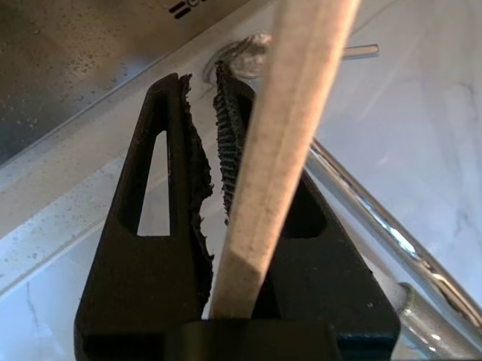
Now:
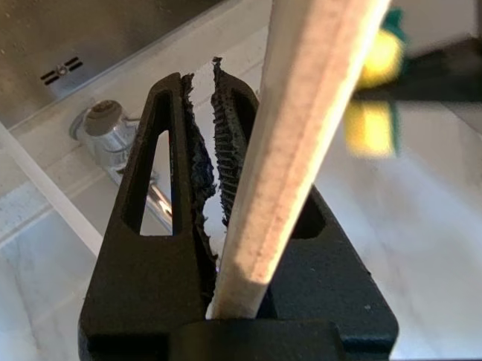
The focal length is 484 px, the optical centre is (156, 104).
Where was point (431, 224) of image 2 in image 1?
out of view
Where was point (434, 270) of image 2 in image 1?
out of view
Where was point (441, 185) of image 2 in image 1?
out of view
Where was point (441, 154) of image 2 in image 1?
out of view
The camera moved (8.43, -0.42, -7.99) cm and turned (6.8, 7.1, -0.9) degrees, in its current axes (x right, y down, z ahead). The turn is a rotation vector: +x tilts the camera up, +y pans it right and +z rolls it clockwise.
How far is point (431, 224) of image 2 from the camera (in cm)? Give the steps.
Same point in image 1: out of view, so can't triangulate
Depth by eye ≈ 57.9 cm
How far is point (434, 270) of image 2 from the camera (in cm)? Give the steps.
Same point in image 1: out of view, so can't triangulate
Depth by eye ≈ 54.8 cm
